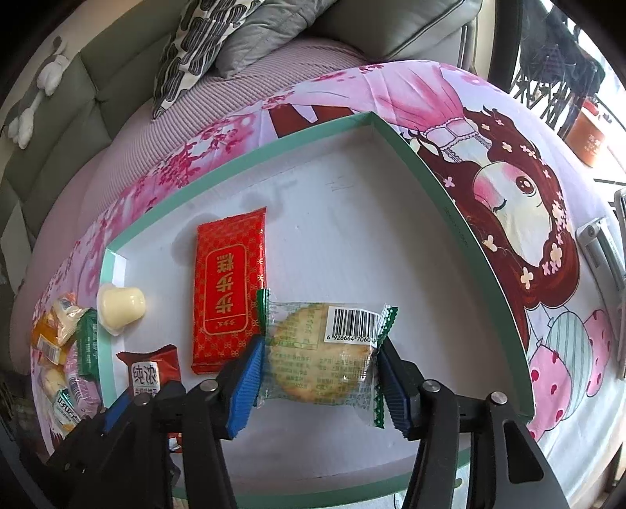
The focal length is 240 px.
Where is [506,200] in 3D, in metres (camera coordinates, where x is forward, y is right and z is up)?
(0.133, 0.141, 0.057)

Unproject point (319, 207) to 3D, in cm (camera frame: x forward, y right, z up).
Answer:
(16.3, 0.1, 4.8)

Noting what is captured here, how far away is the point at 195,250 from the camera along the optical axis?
0.582 feet

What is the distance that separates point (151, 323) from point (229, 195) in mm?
128

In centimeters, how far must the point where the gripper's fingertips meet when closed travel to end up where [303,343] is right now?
2.5

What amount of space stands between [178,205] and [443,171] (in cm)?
22.0

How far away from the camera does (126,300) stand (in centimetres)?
15.0

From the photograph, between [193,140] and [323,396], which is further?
[193,140]

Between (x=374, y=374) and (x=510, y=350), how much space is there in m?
0.075

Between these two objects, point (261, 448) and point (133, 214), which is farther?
point (133, 214)

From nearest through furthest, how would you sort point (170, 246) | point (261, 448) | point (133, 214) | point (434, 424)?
point (434, 424), point (261, 448), point (170, 246), point (133, 214)

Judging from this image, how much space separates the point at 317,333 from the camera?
0.353 ft

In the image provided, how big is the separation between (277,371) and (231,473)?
0.319 feet

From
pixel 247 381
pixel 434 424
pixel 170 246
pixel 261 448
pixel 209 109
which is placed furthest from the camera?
pixel 209 109

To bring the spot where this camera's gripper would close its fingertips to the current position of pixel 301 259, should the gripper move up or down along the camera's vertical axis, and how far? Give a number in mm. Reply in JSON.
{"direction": "up", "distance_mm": 47}

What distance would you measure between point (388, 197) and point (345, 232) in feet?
0.131

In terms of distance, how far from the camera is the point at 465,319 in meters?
0.117

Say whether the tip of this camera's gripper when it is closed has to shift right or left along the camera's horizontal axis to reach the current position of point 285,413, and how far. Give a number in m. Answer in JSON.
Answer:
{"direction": "left", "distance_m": 0.020}

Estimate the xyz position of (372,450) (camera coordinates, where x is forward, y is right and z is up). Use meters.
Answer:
(0.105, 0.030, -0.096)

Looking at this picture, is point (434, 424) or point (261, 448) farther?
point (261, 448)

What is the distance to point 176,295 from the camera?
0.549ft

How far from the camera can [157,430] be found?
53 millimetres

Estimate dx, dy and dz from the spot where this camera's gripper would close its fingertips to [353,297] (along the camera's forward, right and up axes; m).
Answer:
(0.008, 0.020, 0.024)

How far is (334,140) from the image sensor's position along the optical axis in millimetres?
169

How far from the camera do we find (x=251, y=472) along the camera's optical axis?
0.367ft

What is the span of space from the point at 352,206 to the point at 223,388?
133 millimetres

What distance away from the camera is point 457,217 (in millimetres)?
112
